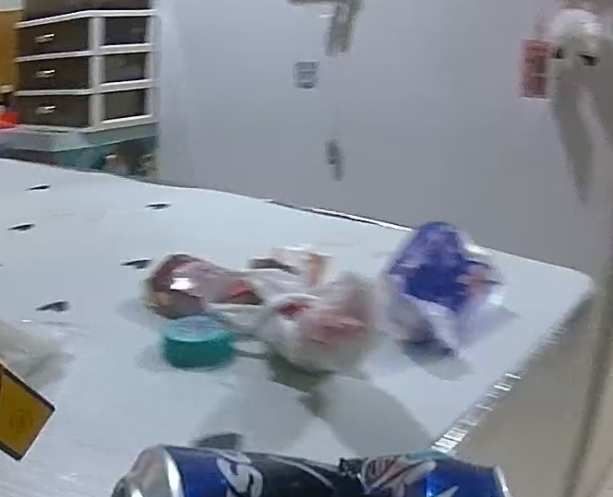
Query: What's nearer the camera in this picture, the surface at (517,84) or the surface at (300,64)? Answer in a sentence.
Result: In the depth comparison of the surface at (517,84) and the surface at (300,64), the closer one is the surface at (517,84).
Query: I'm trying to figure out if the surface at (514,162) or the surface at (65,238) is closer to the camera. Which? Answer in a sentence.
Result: The surface at (514,162) and the surface at (65,238) differ in depth, and the closer of them is the surface at (65,238).
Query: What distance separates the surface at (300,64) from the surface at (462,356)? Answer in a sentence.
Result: The distance from the surface at (300,64) to the surface at (462,356) is 109.4 centimeters.
